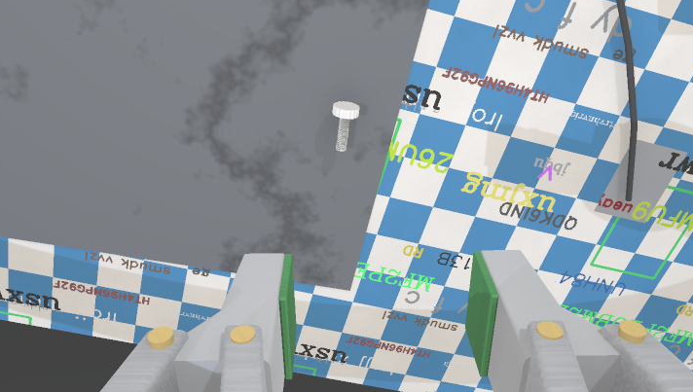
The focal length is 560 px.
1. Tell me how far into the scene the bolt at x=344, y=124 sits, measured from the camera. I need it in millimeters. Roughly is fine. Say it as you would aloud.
three hundred two millimetres
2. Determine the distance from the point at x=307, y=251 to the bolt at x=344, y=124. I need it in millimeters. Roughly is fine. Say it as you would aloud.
ninety-three millimetres
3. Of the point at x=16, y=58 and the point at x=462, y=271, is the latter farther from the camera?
yes
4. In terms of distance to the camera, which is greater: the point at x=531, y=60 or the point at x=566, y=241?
the point at x=566, y=241
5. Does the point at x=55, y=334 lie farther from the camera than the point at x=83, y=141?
yes
